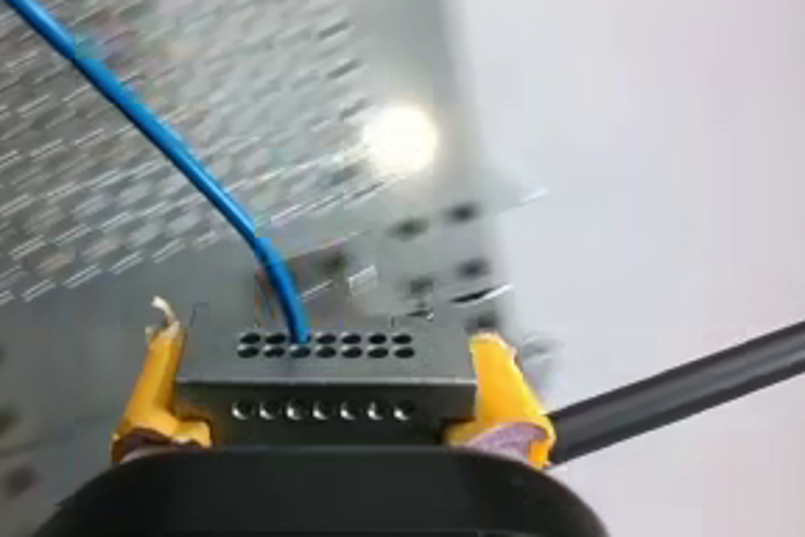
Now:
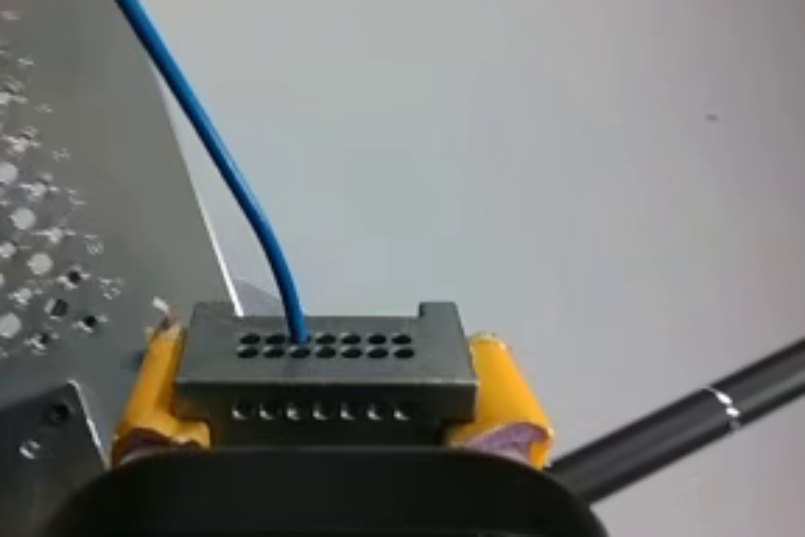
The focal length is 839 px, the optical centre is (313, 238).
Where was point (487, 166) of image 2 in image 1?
[702, 79]
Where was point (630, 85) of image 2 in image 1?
out of view
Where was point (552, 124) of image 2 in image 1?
[765, 43]
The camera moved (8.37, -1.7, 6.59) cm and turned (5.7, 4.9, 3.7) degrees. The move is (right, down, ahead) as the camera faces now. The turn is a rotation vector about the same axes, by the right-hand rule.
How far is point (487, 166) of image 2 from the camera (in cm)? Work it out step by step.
Same point in image 1: (702, 79)
Lens distortion: small
Corrected for the turn = (702, 79) rotated by (-5.7, -4.9, -3.7) degrees = (605, 147)
Disparity in x = 605 − 487 = 118 px
Pixels from centre = 605 − 313 = 292 px
Depth = (focal length × move right − pixels from centre × move ahead) ÷ disparity = (839 × 8.37 − 292 × 6.59) ÷ 118 = (7022.43 − 1924.28) ÷ 118 = 5098.15 ÷ 118 = 43.2 cm
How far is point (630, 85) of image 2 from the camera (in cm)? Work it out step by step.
Same point in image 1: out of view, so can't triangulate
Estimated depth ≈ 46.9 cm
